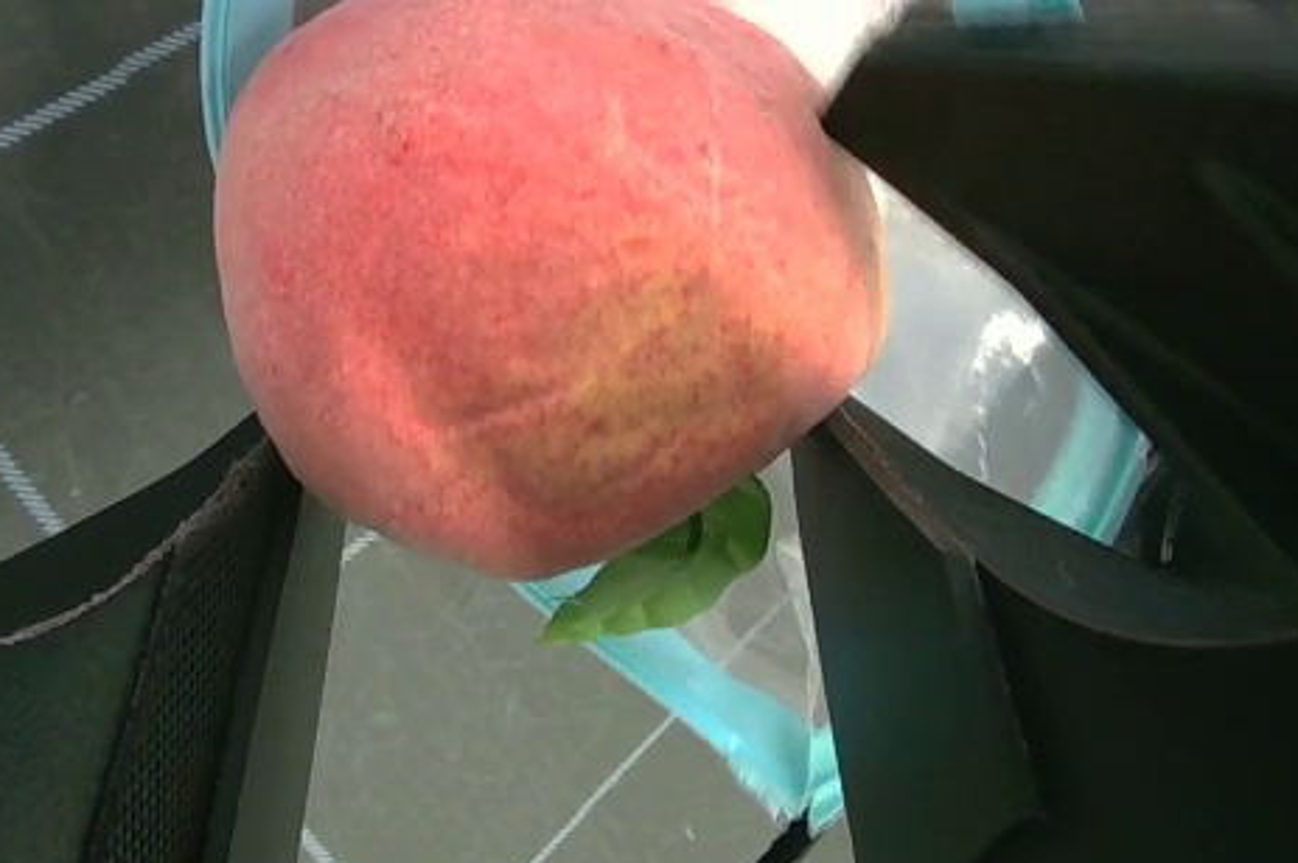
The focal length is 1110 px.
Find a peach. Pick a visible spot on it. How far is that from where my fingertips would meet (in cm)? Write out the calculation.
Where the fingertips would meet: at (574, 410), depth ~ 14.9 cm
Peach: at (550, 242), depth ~ 9.8 cm
Forward = object depth - fingertip depth = 9.8 - 14.9 = -5.1 cm
Right of the fingertips ~ -0.1 cm
Down from the fingertips ~ -2.1 cm
Straight-line distance = sqrt(forward**2 + right**2 + down**2) = sqrt((-5.1)**2 + (-0.1)**2 + (-2.1)**2) = 5.5 cm
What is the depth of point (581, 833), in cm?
29.0
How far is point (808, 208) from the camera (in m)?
0.108
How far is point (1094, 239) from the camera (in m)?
0.102
